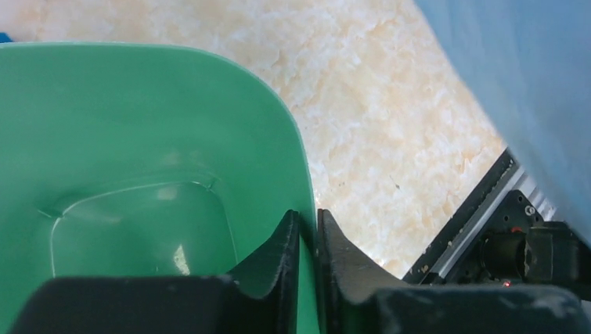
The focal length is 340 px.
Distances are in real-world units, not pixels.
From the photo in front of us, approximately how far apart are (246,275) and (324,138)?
345mm

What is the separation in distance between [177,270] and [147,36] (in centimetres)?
25.4

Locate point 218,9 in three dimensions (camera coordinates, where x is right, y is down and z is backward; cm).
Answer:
(-9.0, -18.5, -40.5)

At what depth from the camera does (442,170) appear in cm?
45.5

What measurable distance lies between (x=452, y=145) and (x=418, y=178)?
0.08 meters

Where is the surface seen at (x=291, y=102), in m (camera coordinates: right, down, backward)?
(-0.004, -0.078, -0.413)

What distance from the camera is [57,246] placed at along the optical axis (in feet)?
0.99

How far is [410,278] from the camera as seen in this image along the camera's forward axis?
0.42 m

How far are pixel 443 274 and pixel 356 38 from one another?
331 millimetres

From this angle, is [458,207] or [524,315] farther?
[458,207]

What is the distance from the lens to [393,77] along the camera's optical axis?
45.5 cm

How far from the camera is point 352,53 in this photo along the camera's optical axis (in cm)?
44.4

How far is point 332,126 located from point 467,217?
0.23m

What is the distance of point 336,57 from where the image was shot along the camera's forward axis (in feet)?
1.43

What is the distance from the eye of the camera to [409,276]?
1.382 feet

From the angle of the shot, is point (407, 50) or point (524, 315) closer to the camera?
point (524, 315)

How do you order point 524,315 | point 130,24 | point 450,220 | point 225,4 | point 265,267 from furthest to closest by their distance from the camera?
point 450,220 → point 225,4 → point 130,24 → point 265,267 → point 524,315

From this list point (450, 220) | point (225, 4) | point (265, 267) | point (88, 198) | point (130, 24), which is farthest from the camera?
point (450, 220)

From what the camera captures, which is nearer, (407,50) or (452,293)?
(452,293)

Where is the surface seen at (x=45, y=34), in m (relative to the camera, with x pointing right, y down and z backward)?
(-0.254, -0.134, -0.353)

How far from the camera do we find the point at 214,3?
0.41 metres

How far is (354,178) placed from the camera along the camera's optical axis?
1.379 ft

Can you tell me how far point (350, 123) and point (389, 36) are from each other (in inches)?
5.57
